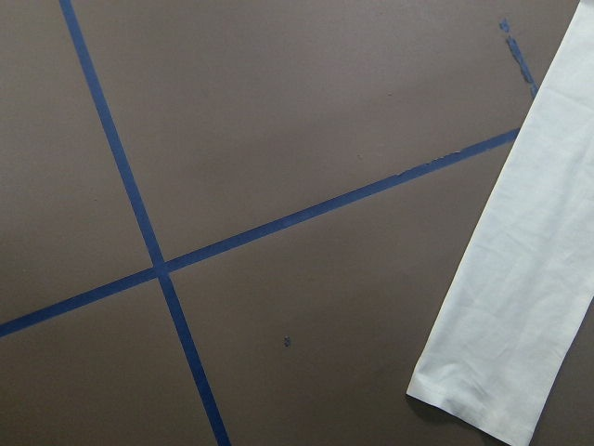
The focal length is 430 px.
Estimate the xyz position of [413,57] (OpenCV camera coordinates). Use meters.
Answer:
(0.115, -0.166, 0.427)

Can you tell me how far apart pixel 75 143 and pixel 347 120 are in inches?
9.79

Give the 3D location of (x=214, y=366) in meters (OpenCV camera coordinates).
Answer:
(-0.071, 0.121, 0.370)

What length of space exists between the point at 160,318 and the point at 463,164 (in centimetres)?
31.4

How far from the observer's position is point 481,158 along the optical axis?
41.9cm

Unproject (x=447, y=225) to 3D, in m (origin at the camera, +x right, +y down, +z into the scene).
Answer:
(0.141, 0.000, 0.406)

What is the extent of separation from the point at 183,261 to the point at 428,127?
26.3 centimetres

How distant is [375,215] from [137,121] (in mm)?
234

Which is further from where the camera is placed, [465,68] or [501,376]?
[465,68]

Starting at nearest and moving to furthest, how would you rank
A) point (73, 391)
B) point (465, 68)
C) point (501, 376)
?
point (73, 391) < point (501, 376) < point (465, 68)

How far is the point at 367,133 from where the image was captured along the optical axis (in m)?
0.41

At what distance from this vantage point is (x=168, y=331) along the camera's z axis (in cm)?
37.1

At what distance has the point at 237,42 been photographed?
412 millimetres

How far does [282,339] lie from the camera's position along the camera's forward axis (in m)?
0.38

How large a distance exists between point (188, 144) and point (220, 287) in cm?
13.3

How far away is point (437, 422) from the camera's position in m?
0.38

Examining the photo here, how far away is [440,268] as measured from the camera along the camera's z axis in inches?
15.75

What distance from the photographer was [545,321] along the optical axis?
40.0 cm

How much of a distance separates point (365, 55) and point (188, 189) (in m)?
0.21

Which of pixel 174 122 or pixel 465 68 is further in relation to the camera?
pixel 465 68

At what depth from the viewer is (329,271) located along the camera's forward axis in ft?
1.28

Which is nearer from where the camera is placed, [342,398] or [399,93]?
[342,398]

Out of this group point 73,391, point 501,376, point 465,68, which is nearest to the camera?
point 73,391
